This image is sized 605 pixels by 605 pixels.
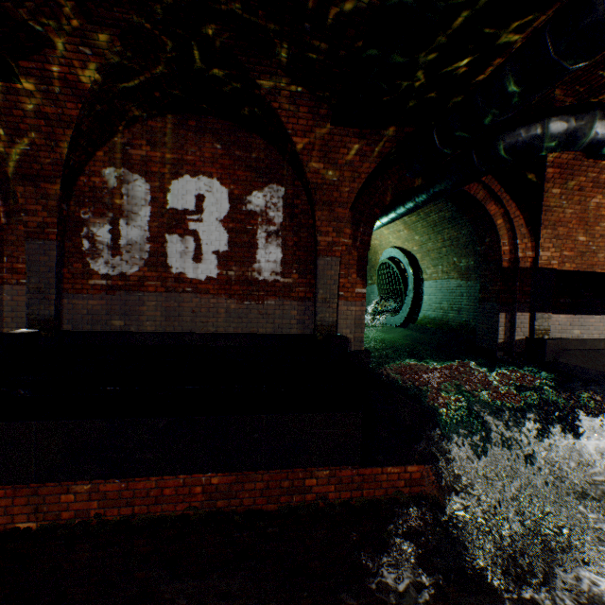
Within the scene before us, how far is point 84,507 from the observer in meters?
3.49

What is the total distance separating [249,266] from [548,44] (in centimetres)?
496

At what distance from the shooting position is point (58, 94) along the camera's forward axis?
4.37 meters

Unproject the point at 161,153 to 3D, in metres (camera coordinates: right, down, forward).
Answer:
(-2.61, -2.75, 5.58)

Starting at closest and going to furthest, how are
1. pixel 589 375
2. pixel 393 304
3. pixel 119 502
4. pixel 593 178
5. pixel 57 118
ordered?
pixel 119 502
pixel 57 118
pixel 589 375
pixel 593 178
pixel 393 304

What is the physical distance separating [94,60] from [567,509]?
30.9 feet

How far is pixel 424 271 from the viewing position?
1108 cm

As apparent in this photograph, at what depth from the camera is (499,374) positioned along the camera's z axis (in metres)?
6.40

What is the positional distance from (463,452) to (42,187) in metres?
7.68

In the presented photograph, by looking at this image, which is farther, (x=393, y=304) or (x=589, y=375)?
(x=393, y=304)

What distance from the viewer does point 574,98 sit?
473 cm

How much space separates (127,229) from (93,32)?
2.75 metres

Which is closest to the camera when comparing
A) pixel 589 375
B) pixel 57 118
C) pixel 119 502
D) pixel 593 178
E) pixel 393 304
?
pixel 119 502

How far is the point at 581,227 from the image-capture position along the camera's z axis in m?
7.12

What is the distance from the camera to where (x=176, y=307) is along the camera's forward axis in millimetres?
5711

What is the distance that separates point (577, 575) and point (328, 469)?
14.5ft

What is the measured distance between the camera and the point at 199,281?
577 cm

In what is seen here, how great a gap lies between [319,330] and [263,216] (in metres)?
2.51

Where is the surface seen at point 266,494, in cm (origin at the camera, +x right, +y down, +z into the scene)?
(-46, 243, 382)

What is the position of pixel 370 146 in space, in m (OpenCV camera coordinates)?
(1.18, -2.74, 5.30)

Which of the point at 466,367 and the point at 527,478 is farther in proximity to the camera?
the point at 466,367

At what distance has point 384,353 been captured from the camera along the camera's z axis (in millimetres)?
9266
